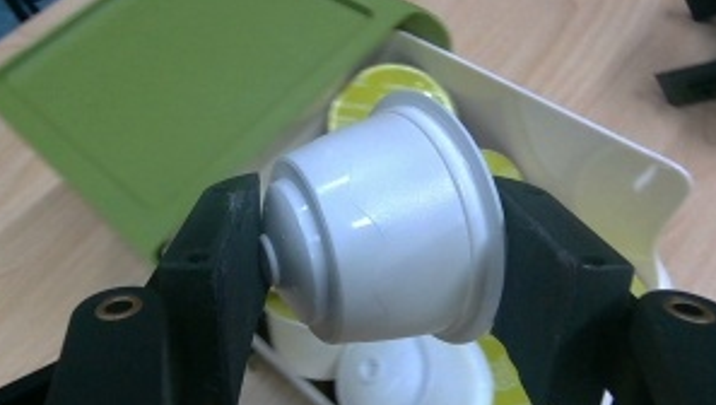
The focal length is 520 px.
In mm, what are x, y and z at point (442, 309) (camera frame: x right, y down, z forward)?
(15, 19, 96)

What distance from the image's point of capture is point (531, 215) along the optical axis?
8.9 centimetres

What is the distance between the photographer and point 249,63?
19.9 centimetres

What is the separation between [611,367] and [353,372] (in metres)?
0.11

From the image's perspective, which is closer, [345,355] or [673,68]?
[345,355]

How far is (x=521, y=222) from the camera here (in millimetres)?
90

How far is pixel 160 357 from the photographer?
59 millimetres

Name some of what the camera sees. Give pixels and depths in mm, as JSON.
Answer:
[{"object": "green lid", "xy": [184, 66], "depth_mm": 202}]

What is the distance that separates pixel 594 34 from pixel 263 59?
0.27 m

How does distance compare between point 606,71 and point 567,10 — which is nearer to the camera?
point 606,71

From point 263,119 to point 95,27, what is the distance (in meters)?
0.10

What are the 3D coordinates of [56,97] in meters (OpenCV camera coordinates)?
(-0.120, -0.042, 0.198)

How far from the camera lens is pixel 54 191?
1.068 ft

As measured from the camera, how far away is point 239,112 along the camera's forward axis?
0.612ft

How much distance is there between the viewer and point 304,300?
93 mm

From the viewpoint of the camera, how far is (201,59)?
203 millimetres

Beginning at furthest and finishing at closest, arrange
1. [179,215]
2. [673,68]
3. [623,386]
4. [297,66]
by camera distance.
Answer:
[673,68] → [297,66] → [179,215] → [623,386]

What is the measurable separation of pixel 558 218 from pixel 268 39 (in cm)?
15.0
